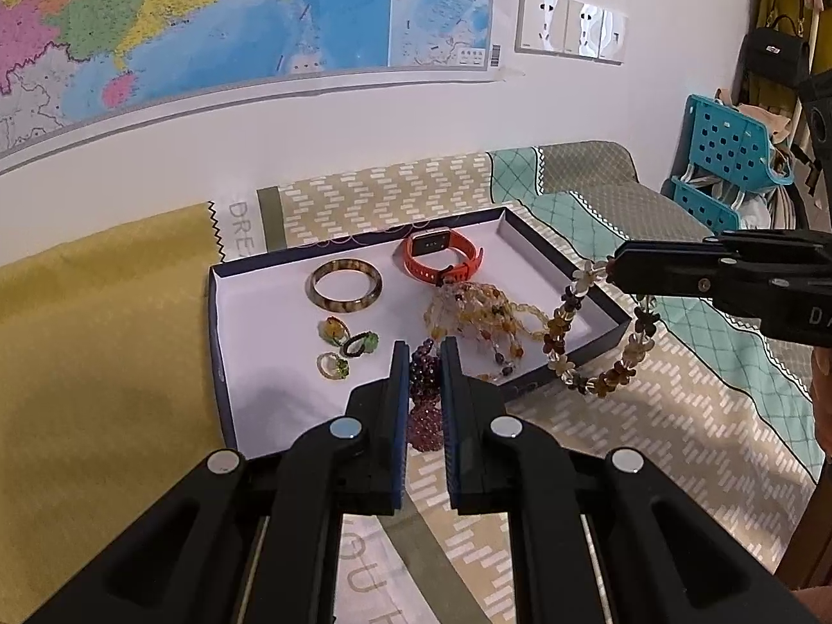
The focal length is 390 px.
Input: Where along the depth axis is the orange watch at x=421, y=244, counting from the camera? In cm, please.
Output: about 37.0 centimetres
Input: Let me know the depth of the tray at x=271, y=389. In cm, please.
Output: about 24.3 centimetres
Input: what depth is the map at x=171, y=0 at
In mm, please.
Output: about 241 millimetres
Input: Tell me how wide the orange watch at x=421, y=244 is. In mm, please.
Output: about 73 millimetres
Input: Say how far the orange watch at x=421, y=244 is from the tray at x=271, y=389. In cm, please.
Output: about 19.1 centimetres
